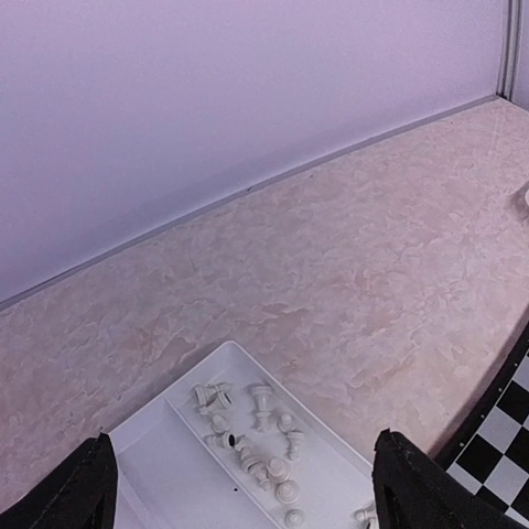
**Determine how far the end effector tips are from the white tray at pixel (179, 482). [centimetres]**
~25.4 cm

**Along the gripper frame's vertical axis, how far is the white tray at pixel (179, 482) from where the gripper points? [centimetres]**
21.5 cm down

